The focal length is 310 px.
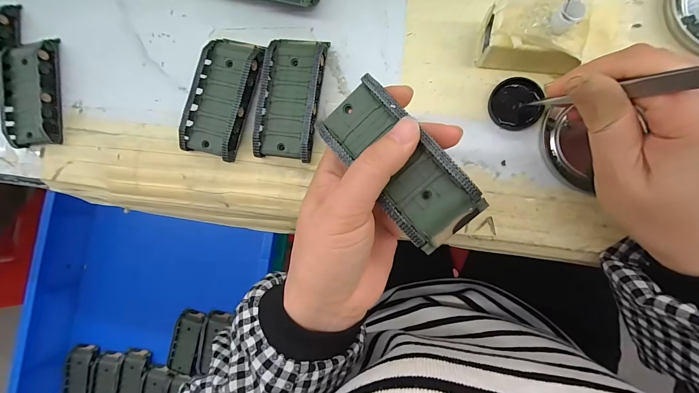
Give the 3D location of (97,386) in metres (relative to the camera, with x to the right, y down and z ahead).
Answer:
(-0.409, 0.309, 0.505)

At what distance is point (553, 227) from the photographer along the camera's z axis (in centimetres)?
21.8

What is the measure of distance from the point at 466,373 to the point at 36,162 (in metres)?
0.400

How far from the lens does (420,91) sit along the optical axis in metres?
0.235

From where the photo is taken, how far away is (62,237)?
1.601 feet

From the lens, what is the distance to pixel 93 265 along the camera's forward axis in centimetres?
54.7

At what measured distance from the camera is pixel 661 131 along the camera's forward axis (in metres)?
0.144

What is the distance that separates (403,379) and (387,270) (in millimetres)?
60

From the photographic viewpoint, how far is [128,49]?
27.5 cm

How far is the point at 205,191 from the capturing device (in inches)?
10.04

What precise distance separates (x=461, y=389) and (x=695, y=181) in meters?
0.146

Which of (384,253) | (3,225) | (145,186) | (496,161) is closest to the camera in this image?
(384,253)

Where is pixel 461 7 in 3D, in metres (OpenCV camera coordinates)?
(0.084, -0.142, 0.233)

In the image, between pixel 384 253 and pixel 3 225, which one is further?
pixel 3 225

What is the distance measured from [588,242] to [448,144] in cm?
13.7

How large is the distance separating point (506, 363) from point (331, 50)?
0.249 m

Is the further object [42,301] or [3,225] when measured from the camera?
[3,225]

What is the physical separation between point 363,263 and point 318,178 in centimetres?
5.6

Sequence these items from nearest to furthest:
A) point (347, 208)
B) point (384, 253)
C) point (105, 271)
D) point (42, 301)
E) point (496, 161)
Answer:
point (347, 208) → point (384, 253) → point (496, 161) → point (42, 301) → point (105, 271)

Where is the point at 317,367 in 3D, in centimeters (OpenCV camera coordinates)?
(-1.9, 10.3, 18.7)

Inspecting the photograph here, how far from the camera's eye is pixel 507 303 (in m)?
0.346

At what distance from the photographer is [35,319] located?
0.473 meters

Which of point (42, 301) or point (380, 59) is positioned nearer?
point (380, 59)
